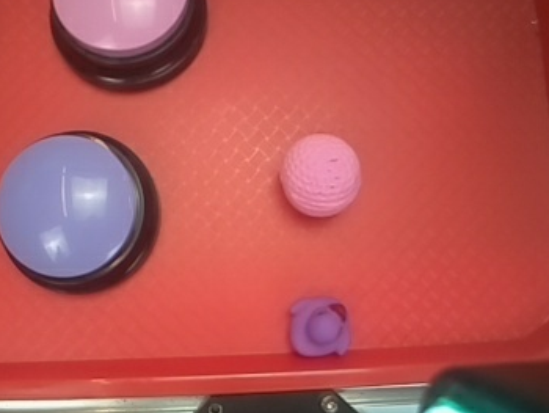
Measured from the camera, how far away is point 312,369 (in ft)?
0.864

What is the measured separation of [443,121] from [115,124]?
0.188 m

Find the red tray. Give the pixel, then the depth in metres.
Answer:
(229,358), 0.274 metres

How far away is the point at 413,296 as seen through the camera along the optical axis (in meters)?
0.290

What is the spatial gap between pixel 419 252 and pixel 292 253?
7.2 cm

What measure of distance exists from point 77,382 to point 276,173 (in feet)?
0.515

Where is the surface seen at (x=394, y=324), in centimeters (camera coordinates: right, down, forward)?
(6.7, 6.5, 28.7)

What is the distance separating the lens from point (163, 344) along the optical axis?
275mm

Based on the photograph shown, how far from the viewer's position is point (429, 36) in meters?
0.318

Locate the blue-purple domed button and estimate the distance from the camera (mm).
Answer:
(72, 209), 254 mm

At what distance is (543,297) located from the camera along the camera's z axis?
0.296 metres

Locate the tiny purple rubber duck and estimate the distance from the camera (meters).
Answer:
(319, 325), 0.270 meters

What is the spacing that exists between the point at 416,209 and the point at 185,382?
159 millimetres

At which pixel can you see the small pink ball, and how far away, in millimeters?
[322,176], 273 millimeters

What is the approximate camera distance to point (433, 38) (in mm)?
318

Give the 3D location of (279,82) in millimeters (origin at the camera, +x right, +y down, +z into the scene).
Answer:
(3, -71, 305)

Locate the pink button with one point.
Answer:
(124, 2)

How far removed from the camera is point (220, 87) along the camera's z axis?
0.301 metres

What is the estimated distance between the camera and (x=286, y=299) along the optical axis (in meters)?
0.284
